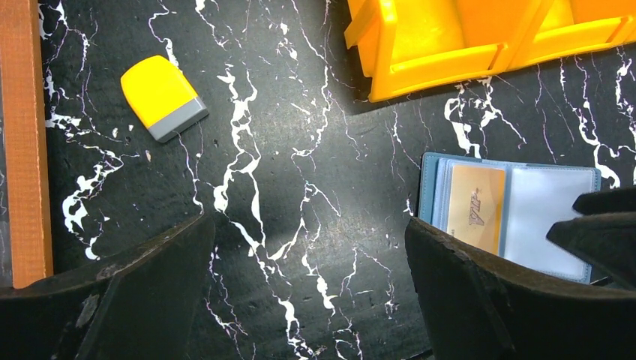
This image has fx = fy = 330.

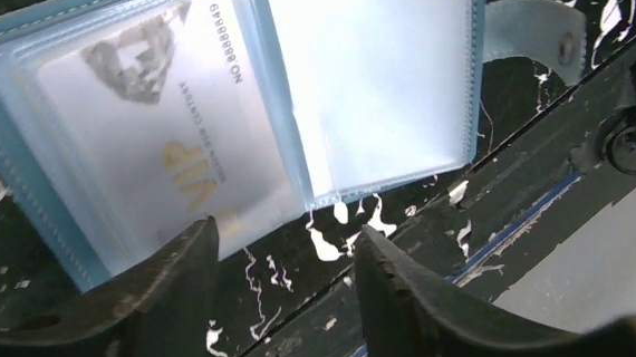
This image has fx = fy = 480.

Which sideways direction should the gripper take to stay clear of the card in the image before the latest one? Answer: Left
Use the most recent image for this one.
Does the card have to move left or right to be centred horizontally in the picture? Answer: Right
